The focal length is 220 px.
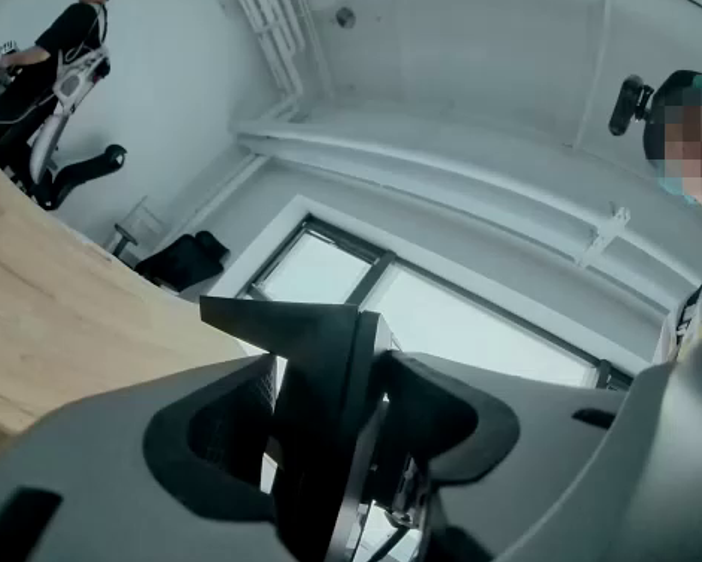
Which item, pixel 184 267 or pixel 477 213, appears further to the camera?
pixel 184 267

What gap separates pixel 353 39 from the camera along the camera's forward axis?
1.456m

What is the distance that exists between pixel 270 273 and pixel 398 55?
237.3 centimetres

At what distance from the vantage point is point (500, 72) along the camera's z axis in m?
1.162

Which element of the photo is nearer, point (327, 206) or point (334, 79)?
point (327, 206)

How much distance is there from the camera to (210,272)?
157.3 centimetres

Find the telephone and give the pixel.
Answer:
(324, 413)

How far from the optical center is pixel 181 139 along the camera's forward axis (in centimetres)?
155.1

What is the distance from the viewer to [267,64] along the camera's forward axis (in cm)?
174.3

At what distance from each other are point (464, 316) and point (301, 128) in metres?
1.752

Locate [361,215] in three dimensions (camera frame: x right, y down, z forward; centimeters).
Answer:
(8.1, -47.3, 158.8)

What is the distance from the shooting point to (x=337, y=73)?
1.913 meters

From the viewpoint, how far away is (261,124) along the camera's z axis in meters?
1.611

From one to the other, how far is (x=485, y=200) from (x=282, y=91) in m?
2.378

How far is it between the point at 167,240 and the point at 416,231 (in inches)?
85.61

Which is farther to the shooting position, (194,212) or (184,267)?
(194,212)

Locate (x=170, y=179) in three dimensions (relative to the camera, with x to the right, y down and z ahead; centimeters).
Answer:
(-179.2, -96.0, 168.3)

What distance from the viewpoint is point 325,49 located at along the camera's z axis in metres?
1.677
